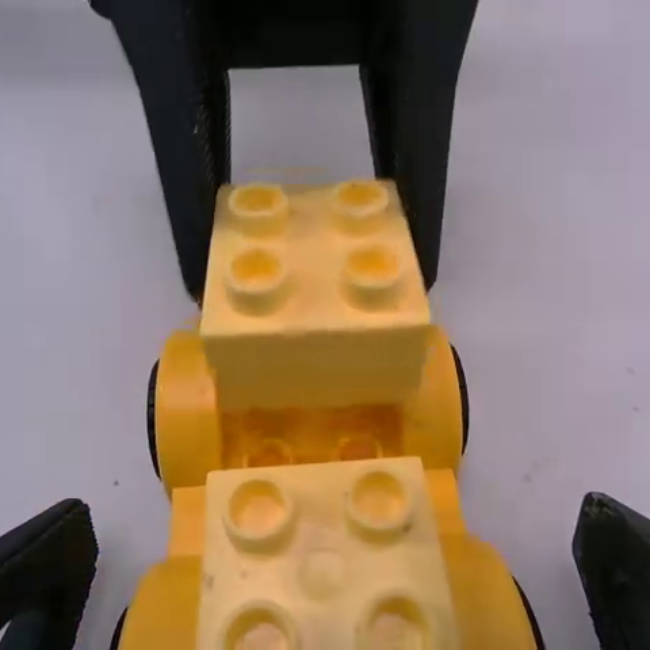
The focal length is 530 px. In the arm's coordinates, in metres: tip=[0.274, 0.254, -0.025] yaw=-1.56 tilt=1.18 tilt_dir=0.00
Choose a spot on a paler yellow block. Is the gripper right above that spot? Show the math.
Paler yellow block: pixel (317, 312)
Going straight down, the gripper lands at: (333, 525)
Offset right in the image ≈ -0.003 m
Offset up in the image ≈ 0.017 m
Image right, in the arm's axes = (cos(yaw), sin(yaw)) = (cos(-1.56), sin(-1.56)) = (0.011, -1.000)
Image up, in the arm's axes = (-sin(yaw), cos(yaw)) = (1.000, 0.011)
Move = offset right × image right + offset up × image up = -0.003 × (0.011, -1.000) + 0.017 × (1.000, 0.011) = (0.017, 0.003) m
Target = tip + move = (0.274, 0.254) + (0.017, 0.003) = (0.291, 0.257) m
Length of the move = √(0.017² + 0.003²) = 0.017 m
Lined up (within 0.02 m)? 0.017 < 0.02, so yes
